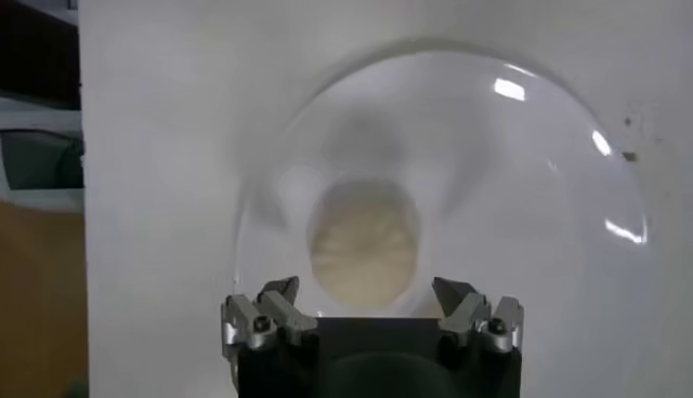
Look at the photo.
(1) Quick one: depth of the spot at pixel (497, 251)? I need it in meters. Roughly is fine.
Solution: about 0.29 m
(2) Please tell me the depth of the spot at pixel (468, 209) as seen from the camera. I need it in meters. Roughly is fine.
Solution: about 0.29 m
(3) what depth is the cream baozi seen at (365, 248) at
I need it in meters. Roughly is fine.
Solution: about 0.28 m
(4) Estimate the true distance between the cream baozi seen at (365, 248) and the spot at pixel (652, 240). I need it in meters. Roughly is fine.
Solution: about 0.25 m
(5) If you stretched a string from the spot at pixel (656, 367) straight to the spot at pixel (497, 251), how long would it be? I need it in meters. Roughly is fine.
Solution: about 0.18 m
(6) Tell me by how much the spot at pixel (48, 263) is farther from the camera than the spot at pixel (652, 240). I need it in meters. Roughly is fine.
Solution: about 0.72 m
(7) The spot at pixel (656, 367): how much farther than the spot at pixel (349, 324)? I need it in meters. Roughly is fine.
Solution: about 0.15 m
